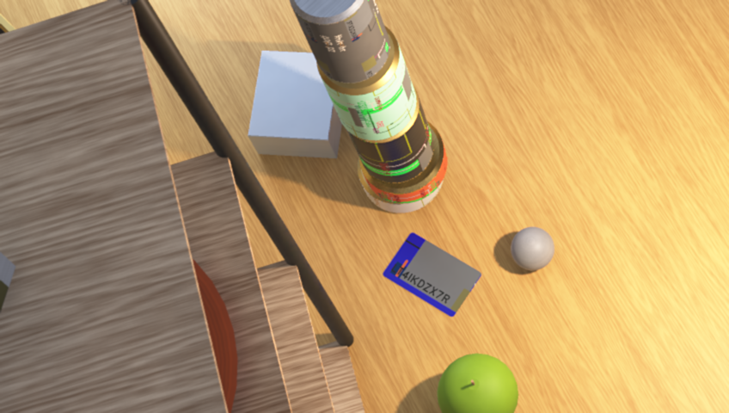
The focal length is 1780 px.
**What's the depth to the box located at (293, 108)?**
1.82 m.

**What's the depth to the ball located at (532, 248)?**
1.73 m.

**What's the depth to the card located at (431, 274)?**
1.78 m.

**What's the depth to the point at (349, 175)?**
1.83 m.

**What's the depth to the point at (493, 364)?**
1.67 m.

**What's the depth to the point at (321, 86)?**
1.82 m.

**From the camera's point of view, is the point at (162, 230) or the point at (272, 22) farther away?**
The point at (272, 22).

